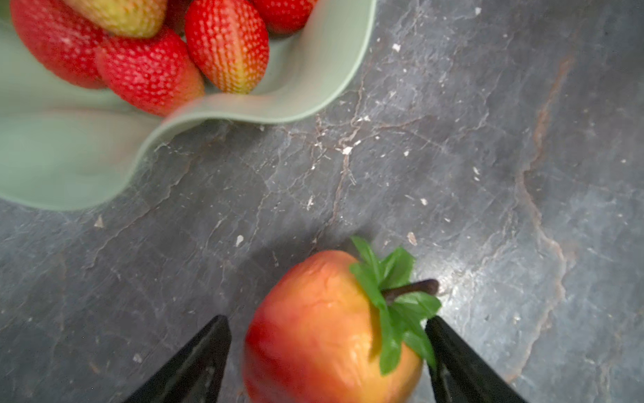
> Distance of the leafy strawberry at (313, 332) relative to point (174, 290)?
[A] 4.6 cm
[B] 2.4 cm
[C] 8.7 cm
C
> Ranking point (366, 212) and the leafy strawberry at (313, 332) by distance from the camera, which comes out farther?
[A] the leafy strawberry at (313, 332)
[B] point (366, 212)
B
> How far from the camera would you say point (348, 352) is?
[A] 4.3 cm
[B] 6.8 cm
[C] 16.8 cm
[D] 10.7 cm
B
